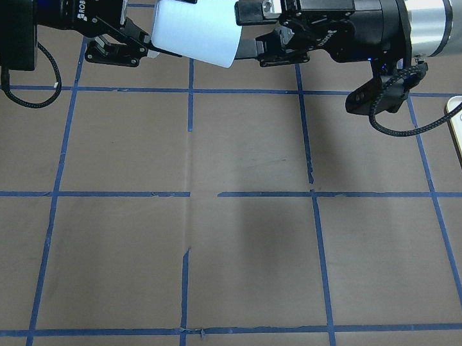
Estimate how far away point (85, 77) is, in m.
0.977
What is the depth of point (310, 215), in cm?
83.7
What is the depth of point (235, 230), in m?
0.822
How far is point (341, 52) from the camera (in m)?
0.457
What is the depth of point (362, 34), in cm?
43.8
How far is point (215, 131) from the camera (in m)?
0.924
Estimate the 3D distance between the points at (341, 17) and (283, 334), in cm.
54.4
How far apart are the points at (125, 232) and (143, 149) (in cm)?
17.3
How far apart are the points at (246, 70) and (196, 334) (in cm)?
54.8
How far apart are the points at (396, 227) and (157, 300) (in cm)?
45.5
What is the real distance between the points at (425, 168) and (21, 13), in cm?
79.8
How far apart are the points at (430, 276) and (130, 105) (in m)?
0.663
